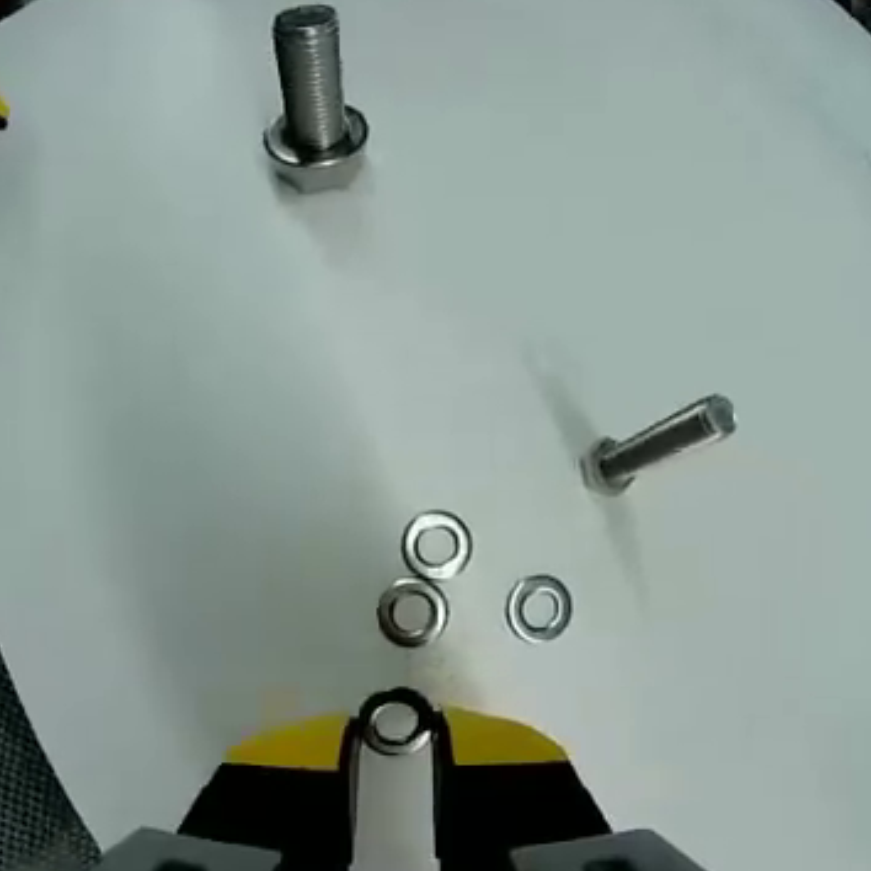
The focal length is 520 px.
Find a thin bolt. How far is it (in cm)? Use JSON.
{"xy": [697, 426], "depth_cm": 9.3}
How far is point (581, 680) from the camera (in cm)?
13.7
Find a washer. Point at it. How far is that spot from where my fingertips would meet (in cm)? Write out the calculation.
Where the fingertips would meet: pixel (413, 695), depth ≈ 12.8 cm
Washer: pixel (434, 520), depth ≈ 14.5 cm
Ahead = object depth − fingertip depth = 14.5 − 12.8 = 1.7 cm
Right of the fingertips ≈ 0.7 cm
Down from the fingertips ≈ -4.5 cm
Total distance = √(ahead² + right² + down²) = √(1.7² + 0.7² + (-4.5)²) = 4.9 cm
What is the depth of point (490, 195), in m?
0.163
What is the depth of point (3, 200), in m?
0.171
